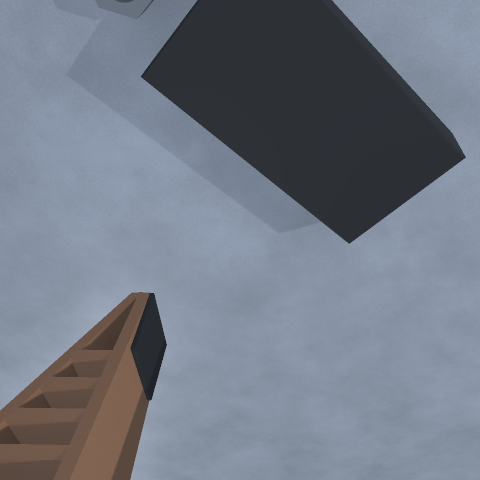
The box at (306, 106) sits 0.113m from the gripper's fingertips.
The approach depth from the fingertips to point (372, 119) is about 0.113m.
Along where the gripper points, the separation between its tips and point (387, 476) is 0.144m.
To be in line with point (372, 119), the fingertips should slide 0.023m to the right.
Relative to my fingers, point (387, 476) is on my right.
